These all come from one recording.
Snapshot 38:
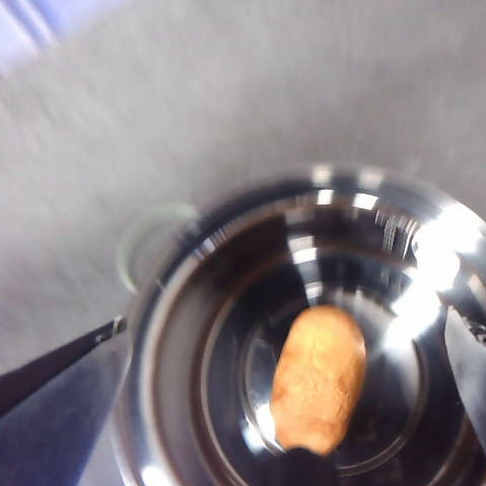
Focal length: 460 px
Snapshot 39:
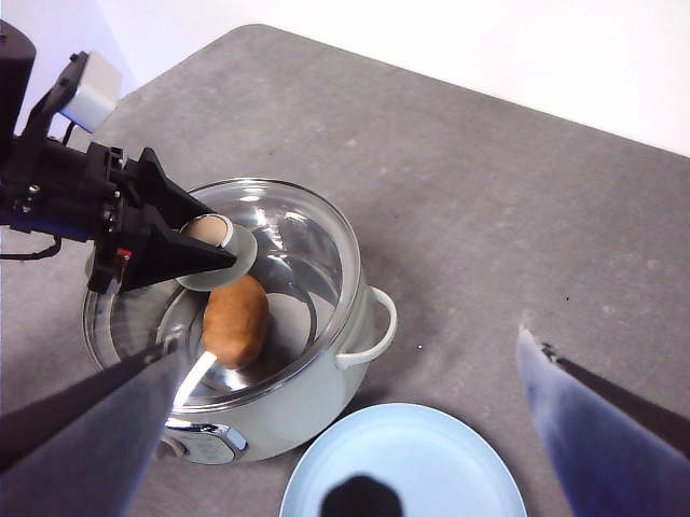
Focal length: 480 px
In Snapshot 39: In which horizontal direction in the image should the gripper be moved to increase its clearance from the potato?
right

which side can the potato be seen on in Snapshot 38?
right

